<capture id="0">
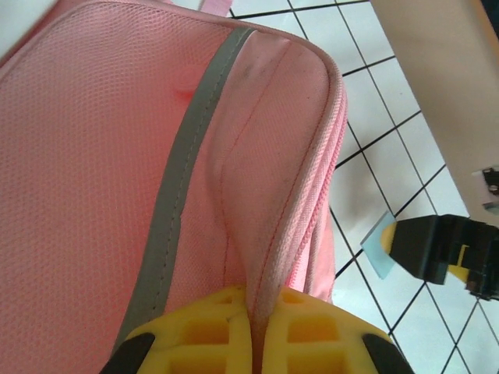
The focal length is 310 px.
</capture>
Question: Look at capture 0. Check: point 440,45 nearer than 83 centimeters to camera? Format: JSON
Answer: {"value": true}

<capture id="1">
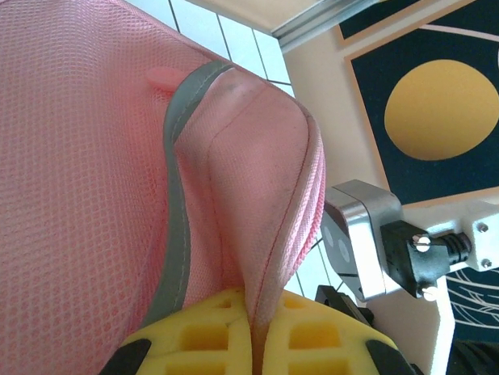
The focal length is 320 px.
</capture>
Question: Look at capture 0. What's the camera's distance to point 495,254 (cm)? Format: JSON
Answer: {"value_cm": 26.8}

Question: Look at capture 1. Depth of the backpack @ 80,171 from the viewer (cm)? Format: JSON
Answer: {"value_cm": 14.3}

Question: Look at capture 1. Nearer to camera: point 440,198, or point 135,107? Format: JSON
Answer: {"value": "point 135,107"}

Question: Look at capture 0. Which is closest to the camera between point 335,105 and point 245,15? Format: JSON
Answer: {"value": "point 335,105"}

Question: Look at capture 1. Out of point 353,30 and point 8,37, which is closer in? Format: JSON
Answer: {"value": "point 8,37"}

